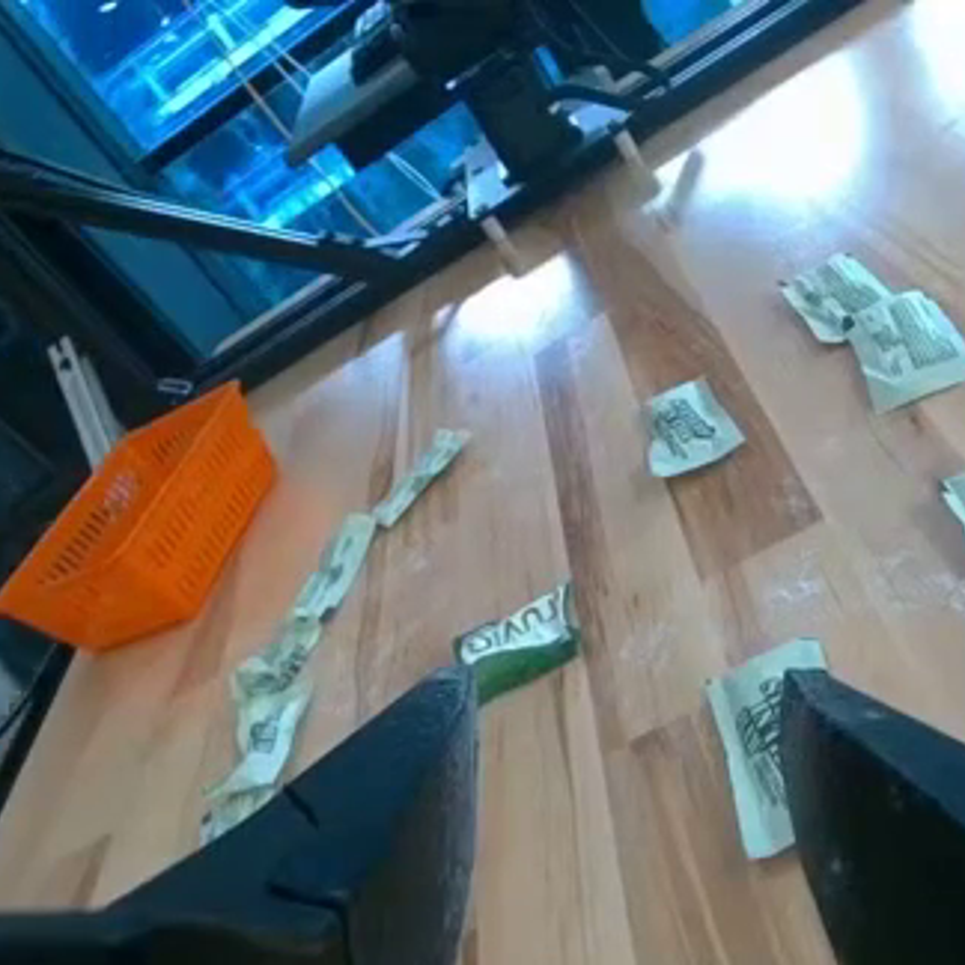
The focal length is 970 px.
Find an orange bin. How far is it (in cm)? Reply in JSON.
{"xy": [120, 570], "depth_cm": 47.1}
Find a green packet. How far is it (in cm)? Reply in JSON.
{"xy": [516, 644], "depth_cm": 33.1}
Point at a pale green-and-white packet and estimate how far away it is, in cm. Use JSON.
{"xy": [912, 352], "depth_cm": 33.5}
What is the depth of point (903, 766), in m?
0.079
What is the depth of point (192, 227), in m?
0.693
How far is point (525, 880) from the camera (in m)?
0.263
